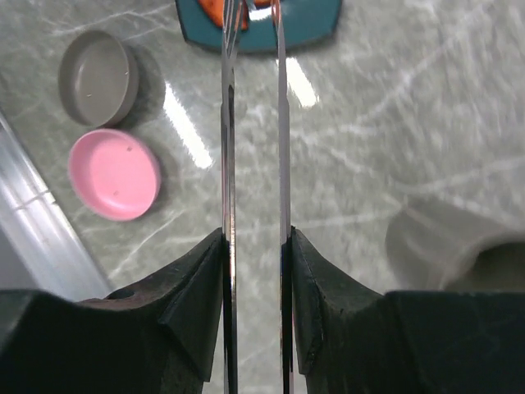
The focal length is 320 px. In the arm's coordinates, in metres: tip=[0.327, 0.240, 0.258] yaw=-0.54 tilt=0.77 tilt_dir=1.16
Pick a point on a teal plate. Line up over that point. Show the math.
Teal plate: at (308, 20)
Spot straight below the gripper: (290, 187)
Error right in the picture ~ 0.020 m
Error up in the picture ~ 0.181 m
Picture right, in the arm's axes = (cos(yaw), sin(yaw)) = (cos(-0.54), sin(-0.54)) = (0.858, -0.514)
Picture up, in the arm's axes = (-sin(yaw), cos(yaw)) = (0.514, 0.858)
Move = error right * picture right + error up * picture up = 0.020 * (0.858, -0.514) + 0.181 * (0.514, 0.858) = (0.110, 0.145) m
New position = tip + move = (0.327, 0.240) + (0.110, 0.145) = (0.437, 0.385) m
Distance to move = sqrt(0.110**2 + 0.145**2) = 0.182 m
Lined up already (within 0.02 m)? 0.182 >= 0.02, so no
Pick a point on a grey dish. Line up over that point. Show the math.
Grey dish: at (99, 71)
Spot straight below the gripper: (290, 187)
Error right in the picture ~ -0.235 m
Error up in the picture ~ 0.140 m
Picture right, in the arm's axes = (cos(yaw), sin(yaw)) = (cos(-0.54), sin(-0.54)) = (0.858, -0.514)
Picture up, in the arm's axes = (-sin(yaw), cos(yaw)) = (0.514, 0.858)
Move = error right * picture right + error up * picture up = -0.235 * (0.858, -0.514) + 0.140 * (0.514, 0.858) = (-0.130, 0.241) m
New position = tip + move = (0.327, 0.240) + (-0.130, 0.241) = (0.197, 0.481) m
Distance to move = sqrt((-0.130)**2 + 0.241**2) = 0.274 m
Lined up already (within 0.02 m)? 0.274 >= 0.02, so no
